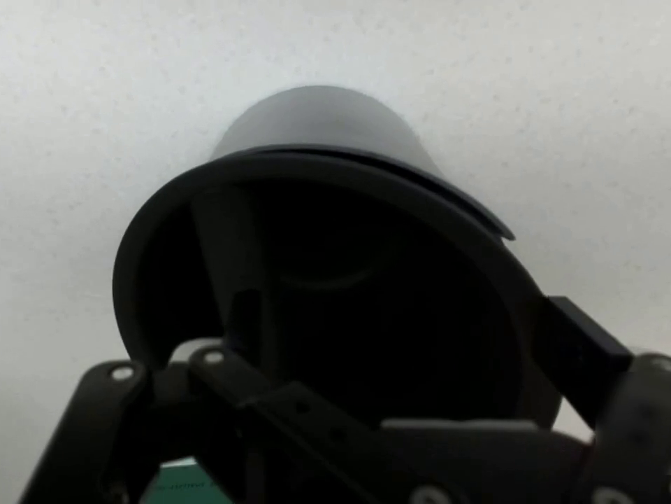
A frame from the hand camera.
**How far from the camera would you say the point at (379, 92) is? A rough figure will do. Reply in plain English.**
Estimated at 0.32 metres.

**Can you tell if the point at (350, 51) is closer to the camera than the point at (56, 397)? Write 1 for yes and 0 for no.**
1

**distance camera the point at (247, 470)
A rough figure will do. Reply in plain English.**
Roughly 0.10 metres.

**Taking the point at (643, 420) as the closer one, how much farther is the point at (212, 90)? A rough figure will do. Reply in plain English.**
by 0.22 metres

**Please determine how far apart the point at (212, 90) and the point at (615, 104) are. A rough figure will do. Reply in plain English.**
Best guess: 0.25 metres.

**What distance separates the point at (56, 397) from the point at (643, 420)? A rough figure will do. Reply in plain English.**
Approximately 0.46 metres.

**What is the distance between the camera and the point at (615, 104)? A rough figure will do. Reply in plain English.**
0.33 metres from the camera.

